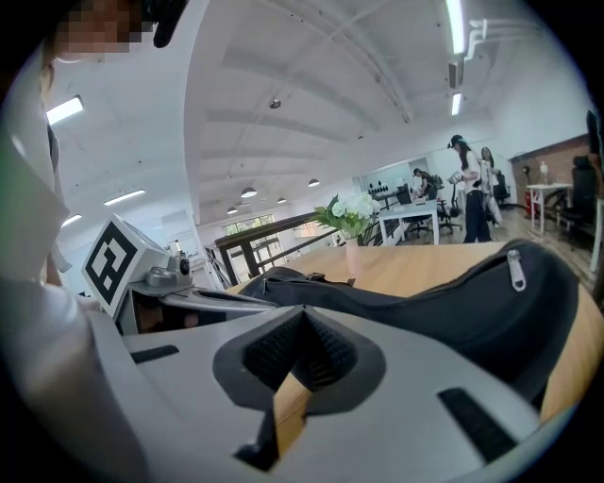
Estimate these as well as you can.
Could you estimate how far the spot at pixel (x=278, y=125) is from the camera? Tell me briefly.
Roughly 3.30 metres.
The spot at pixel (x=178, y=224) vs the spot at pixel (x=357, y=276), which is nearer the lens? Tell me briefly.
That's the spot at pixel (x=357, y=276).
Seen from the camera, which is farther off, the spot at pixel (x=233, y=162) or the spot at pixel (x=394, y=228)? Tell me briefly.
The spot at pixel (x=233, y=162) is the more distant one.
